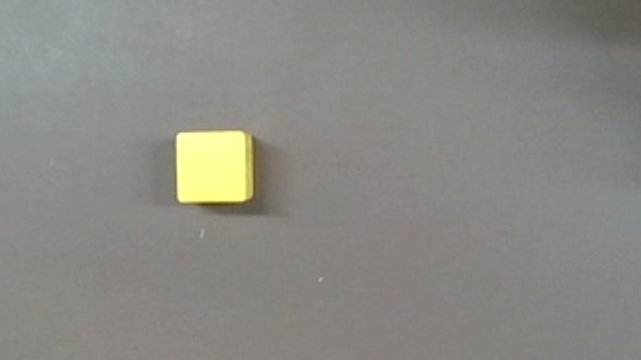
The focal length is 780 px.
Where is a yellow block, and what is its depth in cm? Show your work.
Pixel: (216, 167)
Edges: (175, 167), (254, 167)
Size in pixels = 254 − 175 = 79 px
Actual size ≈ 5.6 cm
Depth = focal length × actual size / size in pixels = 780 × 5.6 / 79 = 55.3 cm
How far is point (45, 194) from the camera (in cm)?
61.6
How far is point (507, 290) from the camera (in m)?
0.591
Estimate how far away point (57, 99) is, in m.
0.604
